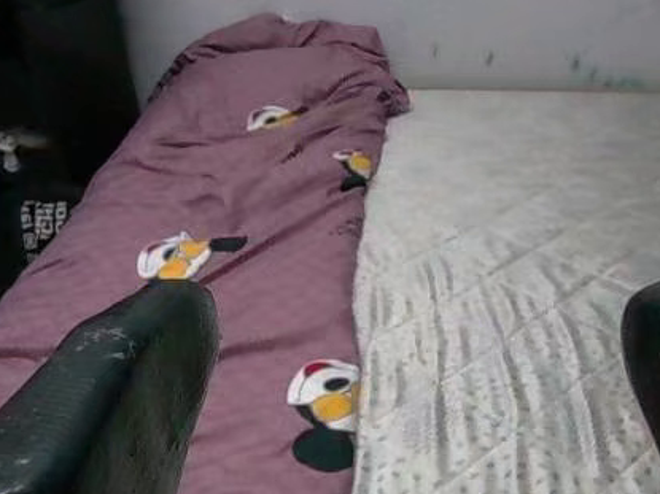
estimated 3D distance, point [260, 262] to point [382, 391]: 0.236 m
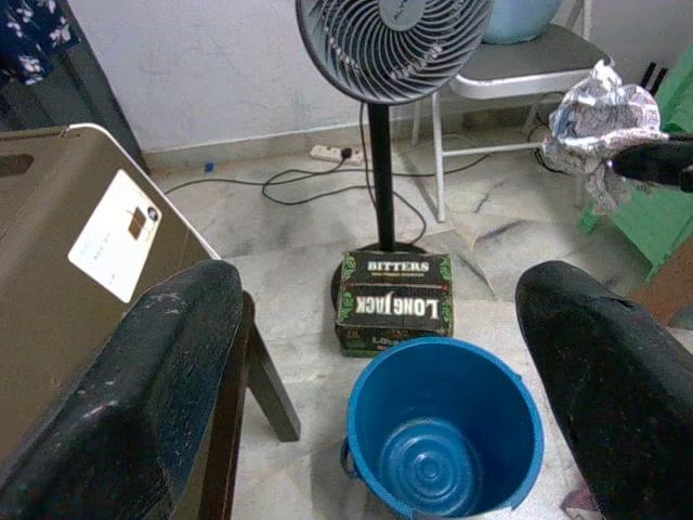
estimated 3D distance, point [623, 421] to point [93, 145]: 0.350 m
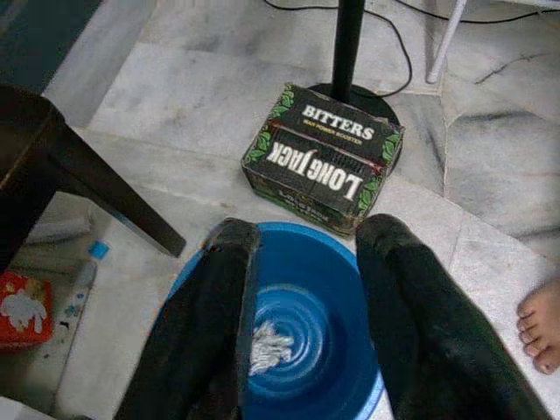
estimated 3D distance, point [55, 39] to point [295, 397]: 0.956 m
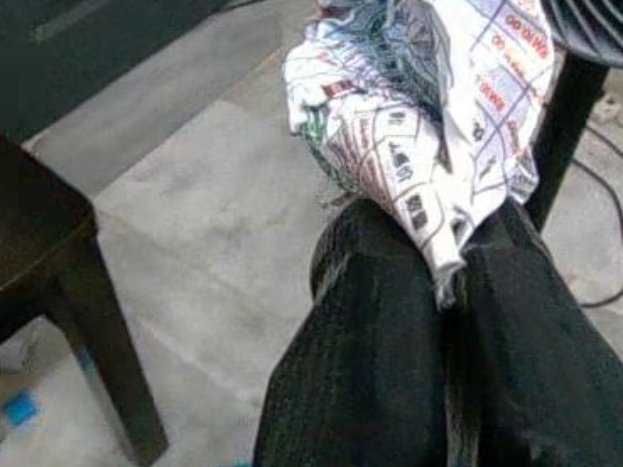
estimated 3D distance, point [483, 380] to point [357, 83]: 0.045 m
